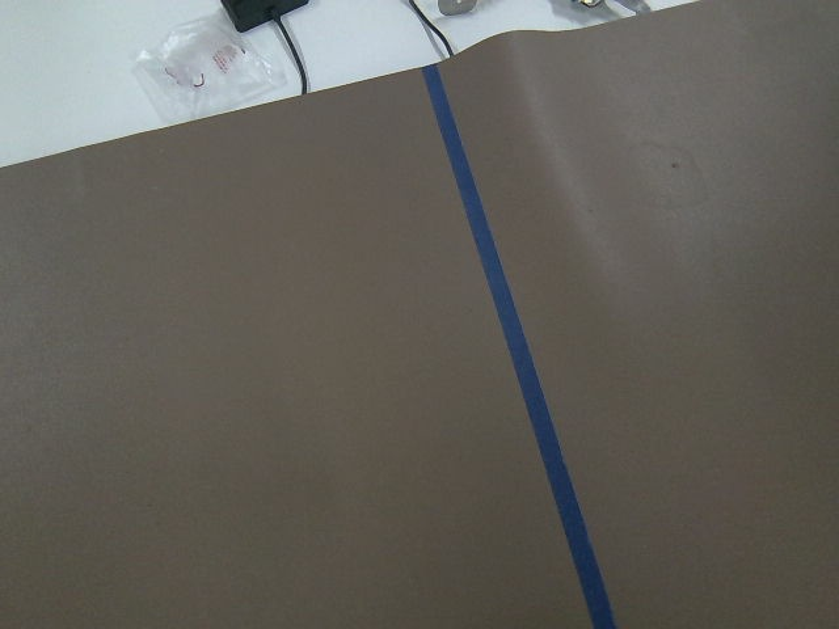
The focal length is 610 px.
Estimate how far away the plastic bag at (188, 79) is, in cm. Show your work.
True span ~ 9.9 cm
Endpoints: (150, 101), (247, 46)
Apparent span = sqrt((247 - 150)**2 + (101 - 46)**2) = 112 px
Distance from the camera = focal length * true span / apparent span = 610 * 9.9 / 112 = 53.9 cm
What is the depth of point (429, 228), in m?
0.35
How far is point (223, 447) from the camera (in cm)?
31.8
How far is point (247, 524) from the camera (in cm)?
30.3
